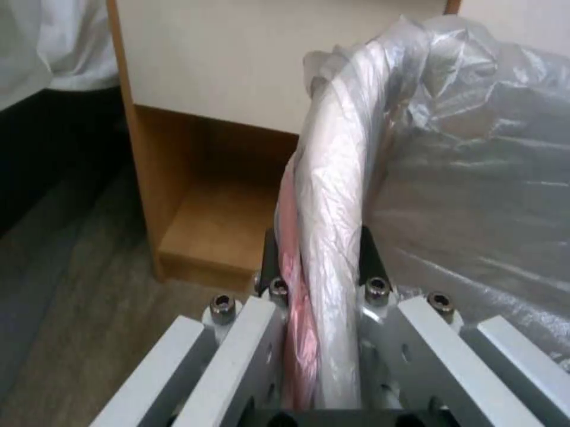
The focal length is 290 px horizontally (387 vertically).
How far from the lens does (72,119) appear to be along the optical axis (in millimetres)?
417

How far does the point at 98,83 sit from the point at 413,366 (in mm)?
461

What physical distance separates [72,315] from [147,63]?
36.2cm

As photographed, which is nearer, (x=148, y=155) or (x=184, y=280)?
(x=148, y=155)

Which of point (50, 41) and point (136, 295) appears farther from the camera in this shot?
point (136, 295)

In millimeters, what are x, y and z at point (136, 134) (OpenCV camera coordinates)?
(-210, -81, 410)

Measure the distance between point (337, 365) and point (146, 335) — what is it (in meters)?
0.490

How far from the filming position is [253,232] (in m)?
0.579

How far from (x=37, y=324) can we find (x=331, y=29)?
56.0 cm

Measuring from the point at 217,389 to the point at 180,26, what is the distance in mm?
345

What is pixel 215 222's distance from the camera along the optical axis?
586mm

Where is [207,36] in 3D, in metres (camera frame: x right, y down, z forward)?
(-0.089, -0.151, 0.334)

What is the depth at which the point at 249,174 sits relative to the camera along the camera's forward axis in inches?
27.46

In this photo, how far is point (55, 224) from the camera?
53.3 centimetres

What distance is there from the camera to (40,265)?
0.487 metres

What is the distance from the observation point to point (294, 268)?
4.25 inches

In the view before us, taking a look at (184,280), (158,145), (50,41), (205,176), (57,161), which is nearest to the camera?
(50,41)

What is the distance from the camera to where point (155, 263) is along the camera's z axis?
1.742ft

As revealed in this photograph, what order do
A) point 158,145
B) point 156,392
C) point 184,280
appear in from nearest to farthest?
point 156,392 < point 158,145 < point 184,280

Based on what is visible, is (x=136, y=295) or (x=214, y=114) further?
(x=136, y=295)

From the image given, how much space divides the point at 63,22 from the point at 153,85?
0.111m

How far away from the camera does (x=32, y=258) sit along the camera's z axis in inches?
18.52

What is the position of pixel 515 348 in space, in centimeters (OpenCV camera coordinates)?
(5.8, 2.6, 7.3)
